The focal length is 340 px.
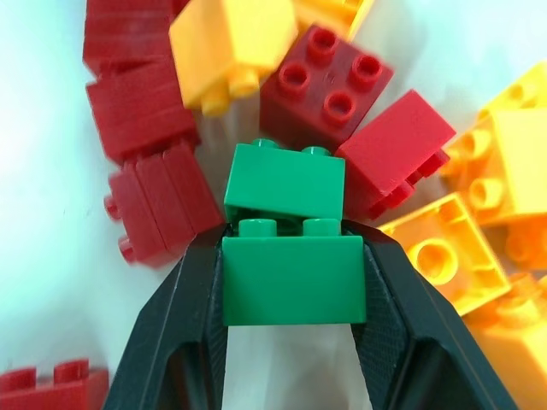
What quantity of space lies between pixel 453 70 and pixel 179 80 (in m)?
0.104

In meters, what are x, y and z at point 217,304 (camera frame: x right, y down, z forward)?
(-0.010, 0.020, 0.068)

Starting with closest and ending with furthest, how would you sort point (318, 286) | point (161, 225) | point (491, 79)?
point (318, 286) → point (161, 225) → point (491, 79)

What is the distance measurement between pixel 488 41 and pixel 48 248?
180 mm

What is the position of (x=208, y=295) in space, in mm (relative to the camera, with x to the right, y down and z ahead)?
(-11, 17, 64)

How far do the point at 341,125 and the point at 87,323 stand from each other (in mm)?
96

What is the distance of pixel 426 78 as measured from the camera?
128mm

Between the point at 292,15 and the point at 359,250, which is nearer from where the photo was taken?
the point at 359,250

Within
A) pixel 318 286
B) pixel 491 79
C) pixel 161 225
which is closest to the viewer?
pixel 318 286

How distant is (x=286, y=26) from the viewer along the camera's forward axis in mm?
96

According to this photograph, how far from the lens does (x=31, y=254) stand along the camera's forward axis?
0.106 m

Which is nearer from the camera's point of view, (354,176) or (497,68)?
(354,176)

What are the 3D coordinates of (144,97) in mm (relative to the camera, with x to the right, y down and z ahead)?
(-38, -33, 103)

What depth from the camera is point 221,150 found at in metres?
0.119

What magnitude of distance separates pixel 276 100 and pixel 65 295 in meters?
0.088

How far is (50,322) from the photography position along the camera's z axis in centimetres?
10.1

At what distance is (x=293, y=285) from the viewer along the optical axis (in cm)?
7.6

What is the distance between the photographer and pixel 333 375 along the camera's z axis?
0.098 metres

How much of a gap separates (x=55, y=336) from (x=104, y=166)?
5.5 centimetres

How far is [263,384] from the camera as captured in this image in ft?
0.322

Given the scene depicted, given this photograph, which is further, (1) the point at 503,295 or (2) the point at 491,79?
(2) the point at 491,79

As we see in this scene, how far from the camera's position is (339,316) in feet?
0.245
